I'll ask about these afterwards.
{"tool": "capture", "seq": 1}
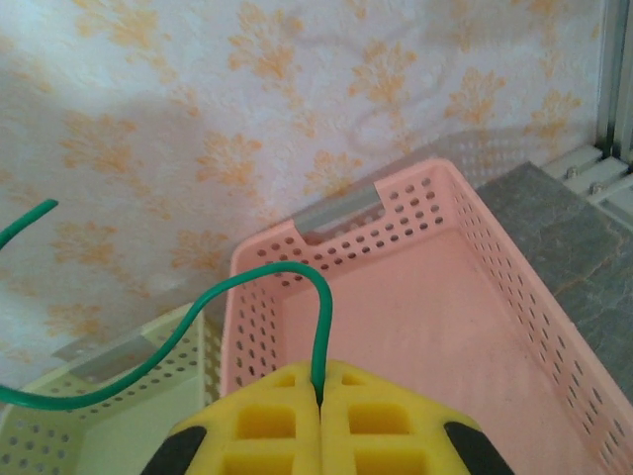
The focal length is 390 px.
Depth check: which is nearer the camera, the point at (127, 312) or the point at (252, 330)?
Closer: the point at (252, 330)
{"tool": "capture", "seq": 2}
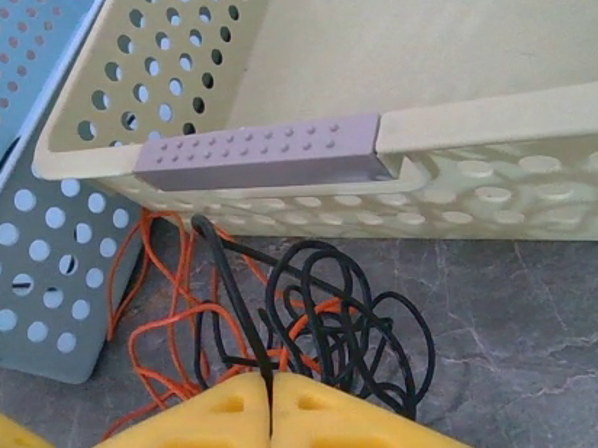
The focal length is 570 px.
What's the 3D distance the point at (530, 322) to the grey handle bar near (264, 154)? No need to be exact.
They're about 4 in apart.
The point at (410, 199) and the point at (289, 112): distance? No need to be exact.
Roughly 4 in.
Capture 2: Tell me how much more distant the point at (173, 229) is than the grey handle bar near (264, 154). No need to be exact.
5 in farther.
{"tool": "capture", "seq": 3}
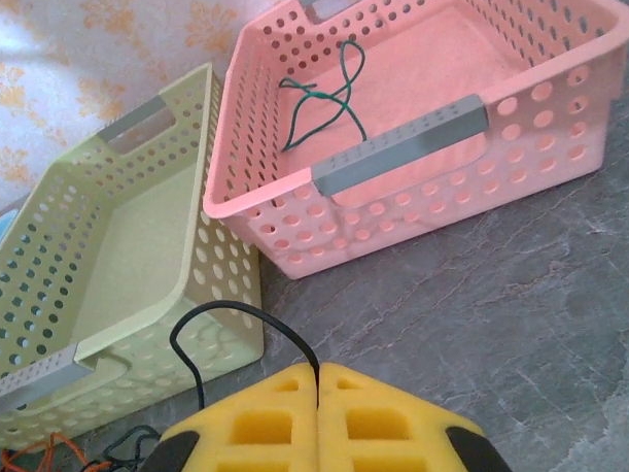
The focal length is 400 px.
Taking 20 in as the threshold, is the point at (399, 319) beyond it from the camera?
nope
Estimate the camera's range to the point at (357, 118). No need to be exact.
The depth is 14 in.
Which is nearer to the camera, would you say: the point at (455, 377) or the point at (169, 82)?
The point at (455, 377), by the look of it.
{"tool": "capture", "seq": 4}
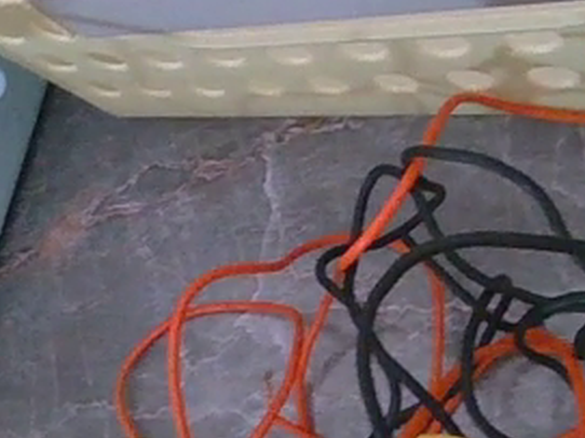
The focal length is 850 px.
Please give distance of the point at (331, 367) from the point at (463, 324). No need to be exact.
Around 1 in.
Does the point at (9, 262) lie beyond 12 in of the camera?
nope
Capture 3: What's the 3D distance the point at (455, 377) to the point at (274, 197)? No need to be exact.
They're about 5 in apart.
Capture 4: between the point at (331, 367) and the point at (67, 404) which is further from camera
I think the point at (67, 404).
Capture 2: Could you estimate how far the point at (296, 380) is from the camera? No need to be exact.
Maybe 3 in.
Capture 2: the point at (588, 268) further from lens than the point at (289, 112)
nope
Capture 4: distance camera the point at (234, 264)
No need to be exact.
The depth is 7 in.
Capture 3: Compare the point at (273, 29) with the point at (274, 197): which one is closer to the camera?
That's the point at (274, 197).
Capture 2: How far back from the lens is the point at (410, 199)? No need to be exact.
I'd estimate 7 in.
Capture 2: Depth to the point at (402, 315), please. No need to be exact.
The depth is 8 in.
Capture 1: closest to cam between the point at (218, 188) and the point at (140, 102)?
the point at (140, 102)
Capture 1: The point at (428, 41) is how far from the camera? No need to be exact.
The depth is 12 in.
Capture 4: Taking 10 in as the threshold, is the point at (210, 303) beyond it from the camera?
nope
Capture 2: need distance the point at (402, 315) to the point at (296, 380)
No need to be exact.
About 4 in apart.
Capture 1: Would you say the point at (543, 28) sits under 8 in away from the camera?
nope
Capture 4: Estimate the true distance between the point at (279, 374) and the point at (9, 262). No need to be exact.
My estimate is 3 in.
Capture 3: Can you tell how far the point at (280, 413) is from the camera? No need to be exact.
Maybe 3 in.
